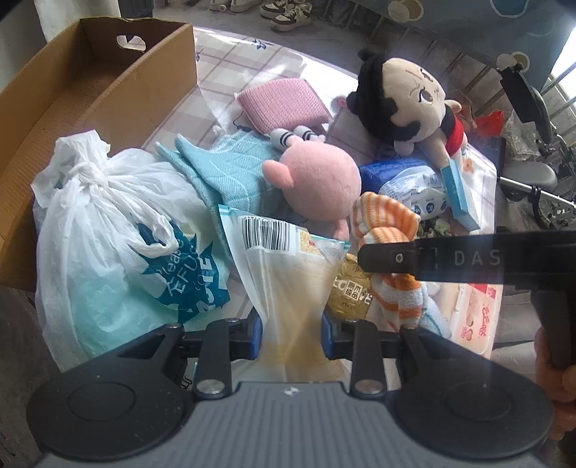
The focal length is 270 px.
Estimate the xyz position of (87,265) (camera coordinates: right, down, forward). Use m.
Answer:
(-0.121, 0.013, 0.129)

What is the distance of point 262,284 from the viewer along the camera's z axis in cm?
13.0

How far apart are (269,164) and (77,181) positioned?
0.171m

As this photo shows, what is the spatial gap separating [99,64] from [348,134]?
496mm

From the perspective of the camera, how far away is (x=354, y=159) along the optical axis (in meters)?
0.360

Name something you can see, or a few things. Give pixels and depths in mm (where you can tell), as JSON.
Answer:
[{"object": "blue cloth", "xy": [223, 173], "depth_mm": 225}, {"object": "tied white plastic bag", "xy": [108, 223], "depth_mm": 141}, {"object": "clear food pouch", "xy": [284, 288]}, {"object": "open cardboard box", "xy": [72, 90]}]

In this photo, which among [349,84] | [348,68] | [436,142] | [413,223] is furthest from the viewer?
[348,68]

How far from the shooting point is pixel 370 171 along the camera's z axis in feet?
1.000

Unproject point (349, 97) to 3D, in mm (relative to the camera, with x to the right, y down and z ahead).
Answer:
(80, -194, 315)

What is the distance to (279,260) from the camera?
0.134 meters

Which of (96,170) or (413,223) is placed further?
(413,223)

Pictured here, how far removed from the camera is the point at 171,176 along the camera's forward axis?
192 millimetres

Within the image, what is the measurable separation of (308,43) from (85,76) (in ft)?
3.441

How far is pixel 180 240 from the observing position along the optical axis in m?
0.179

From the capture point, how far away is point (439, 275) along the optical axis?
12.6cm

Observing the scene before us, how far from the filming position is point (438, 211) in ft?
1.048

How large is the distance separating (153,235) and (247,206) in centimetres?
8.9

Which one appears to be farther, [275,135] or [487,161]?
[487,161]
